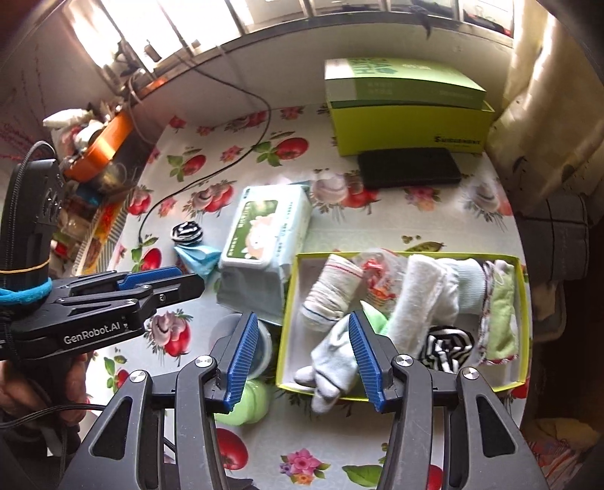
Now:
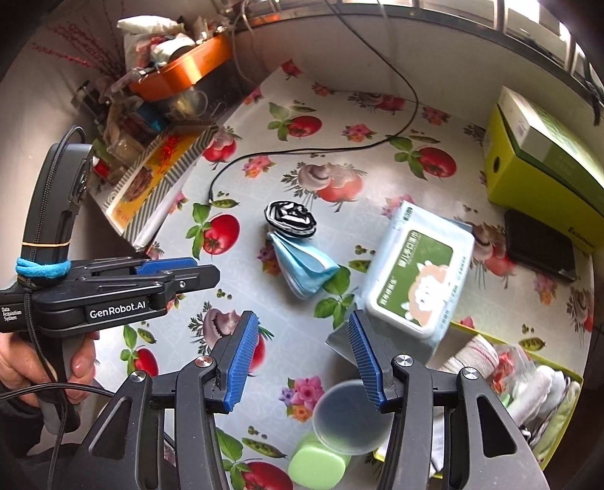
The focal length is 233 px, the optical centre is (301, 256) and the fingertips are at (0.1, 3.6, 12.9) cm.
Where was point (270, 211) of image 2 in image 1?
[173, 233]
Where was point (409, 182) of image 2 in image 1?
[267, 173]
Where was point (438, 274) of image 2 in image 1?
[267, 220]
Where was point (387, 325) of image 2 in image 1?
[238, 269]
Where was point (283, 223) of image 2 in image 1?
[180, 236]
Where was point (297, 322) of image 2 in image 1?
[205, 302]
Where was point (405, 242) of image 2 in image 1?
[242, 212]
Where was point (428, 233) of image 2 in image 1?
[260, 199]
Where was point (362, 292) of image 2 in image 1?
[221, 256]
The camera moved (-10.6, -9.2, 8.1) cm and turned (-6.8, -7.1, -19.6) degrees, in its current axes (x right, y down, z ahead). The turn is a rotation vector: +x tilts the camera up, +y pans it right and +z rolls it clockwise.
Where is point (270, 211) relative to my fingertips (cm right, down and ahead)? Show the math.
Same point in image 1: (173, 233)
Lens distortion: too large to triangulate
Depth ≈ 29.2 cm
Right of the camera = (x - centre x) * depth / focal length = (270 - 301) * 29.2 / 233 = -3.9 cm
Down from the camera = (y - centre y) * depth / focal length = (211 - 256) * 29.2 / 233 = -5.6 cm
From the fingertips = (right, down, depth) - fingertips = (-3.9, -5.6, 29.2) - (0.1, 3.6, 12.9) = (-4.0, -9.2, 16.3) cm
Between the fingers? no
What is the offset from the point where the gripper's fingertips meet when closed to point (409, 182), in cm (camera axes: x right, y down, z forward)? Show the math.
Same point in image 1: (267, 173)
Lens distortion: too large to triangulate
Depth ≈ 29.5 cm
Right of the camera ≈ 15.4 cm
Down from the camera ≈ -10.5 cm
From the fingertips = (right, down, depth) - fingertips = (15.4, -10.5, 29.5) - (0.1, 3.6, 12.9) = (15.3, -14.1, 16.6) cm
Between the fingers? no
